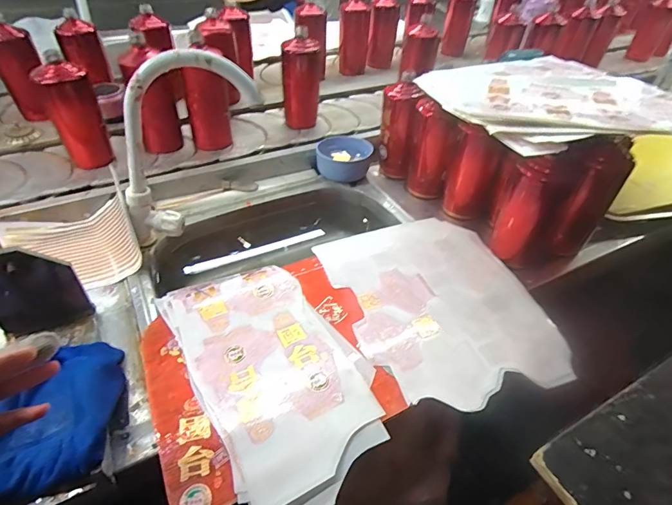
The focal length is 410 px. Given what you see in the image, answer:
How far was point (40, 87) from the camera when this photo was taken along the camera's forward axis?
24.29 inches

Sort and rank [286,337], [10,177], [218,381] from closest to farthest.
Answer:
[218,381] → [286,337] → [10,177]

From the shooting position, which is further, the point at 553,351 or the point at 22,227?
the point at 22,227

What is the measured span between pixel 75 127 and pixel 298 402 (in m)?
0.64

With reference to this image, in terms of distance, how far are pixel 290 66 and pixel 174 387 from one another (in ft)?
2.14

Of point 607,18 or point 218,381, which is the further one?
point 607,18

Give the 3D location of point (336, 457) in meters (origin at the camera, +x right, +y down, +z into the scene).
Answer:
(0.001, 0.205, 0.409)

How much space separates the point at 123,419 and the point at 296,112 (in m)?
0.68

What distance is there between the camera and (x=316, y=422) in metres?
0.43

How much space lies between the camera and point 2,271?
419 millimetres

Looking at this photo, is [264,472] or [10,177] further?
[10,177]

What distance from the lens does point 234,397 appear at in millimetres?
452

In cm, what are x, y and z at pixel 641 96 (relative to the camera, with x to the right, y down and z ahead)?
(47.4, -24.1, 63.3)

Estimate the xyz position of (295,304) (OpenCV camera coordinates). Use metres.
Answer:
(-0.055, 0.072, 0.561)

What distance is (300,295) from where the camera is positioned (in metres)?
0.58

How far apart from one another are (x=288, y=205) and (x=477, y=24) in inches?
50.57

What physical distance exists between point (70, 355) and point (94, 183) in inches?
13.29

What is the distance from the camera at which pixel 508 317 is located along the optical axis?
55.5 cm

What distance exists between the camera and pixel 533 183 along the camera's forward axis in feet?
1.83

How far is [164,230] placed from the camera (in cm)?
61.7

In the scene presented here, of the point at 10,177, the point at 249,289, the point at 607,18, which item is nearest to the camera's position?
the point at 249,289

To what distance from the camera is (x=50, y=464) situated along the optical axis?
0.37 meters

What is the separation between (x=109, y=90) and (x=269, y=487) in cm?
76.8
